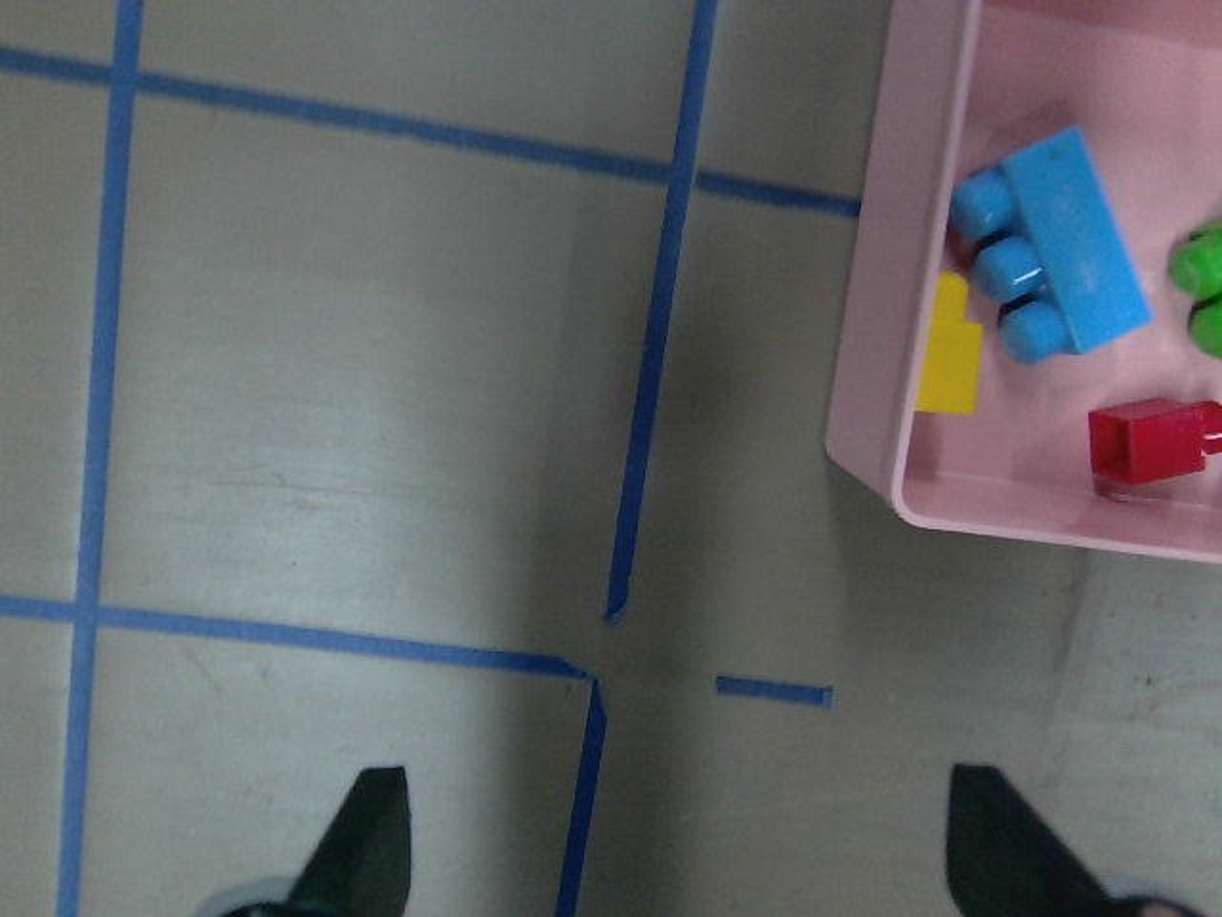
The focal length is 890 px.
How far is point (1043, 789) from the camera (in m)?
0.466
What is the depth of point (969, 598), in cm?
44.6
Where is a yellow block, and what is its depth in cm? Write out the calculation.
Position in the image: (957, 339)
Opposite edges: (945, 410), (964, 278)
Apparent span = √((964 - 945)² + (410 - 278)²) = 133 px
Real span ≈ 5.5 cm
Depth = focal length × real span / apparent span = 890 × 5.5 / 133 = 36.8 cm
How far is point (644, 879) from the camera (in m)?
0.452
